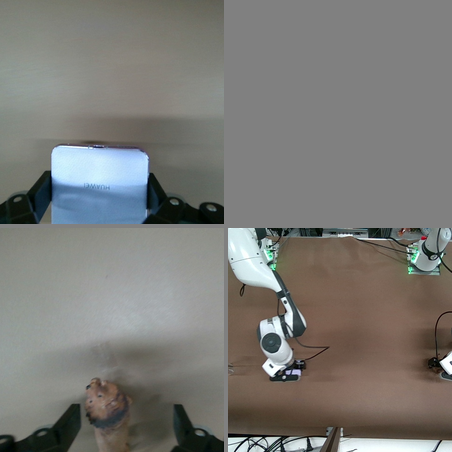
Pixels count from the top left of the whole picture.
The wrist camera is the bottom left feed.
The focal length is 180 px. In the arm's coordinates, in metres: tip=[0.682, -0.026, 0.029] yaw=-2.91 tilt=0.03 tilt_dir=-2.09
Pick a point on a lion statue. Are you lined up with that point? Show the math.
Lion statue: at (107, 412)
Spot straight below the gripper: (127, 410)
Offset right in the image ≈ -0.013 m
Offset up in the image ≈ 0.011 m
Image right, in the arm's axes = (cos(yaw), sin(yaw)) = (cos(-2.91), sin(-2.91)) = (-0.973, -0.230)
Image up, in the arm's axes = (-sin(yaw), cos(yaw)) = (0.230, -0.973)
Move = offset right × image right + offset up × image up = -0.013 × (-0.973, -0.230) + 0.011 × (0.230, -0.973) = (0.015, -0.008) m
Goal = tip + move = (0.682, -0.026) + (0.015, -0.008) = (0.697, -0.034) m
Length of the move = √(0.015² + (-0.008)²) = 0.017 m
Lined up (within 0.02 m)? 0.017 < 0.02, so yes
